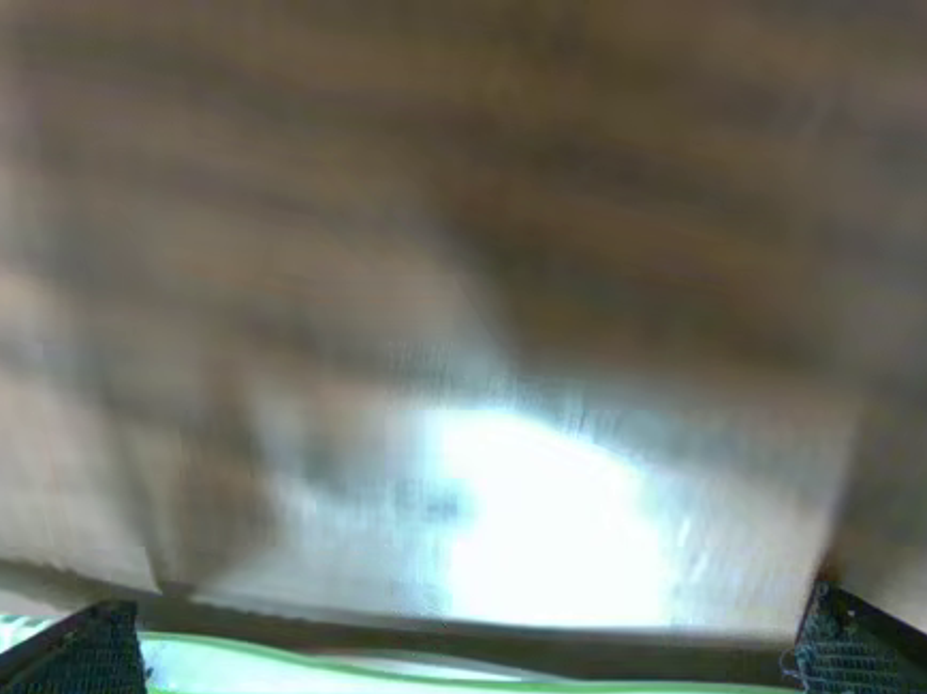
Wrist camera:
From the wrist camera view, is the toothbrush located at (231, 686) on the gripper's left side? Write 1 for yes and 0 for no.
1
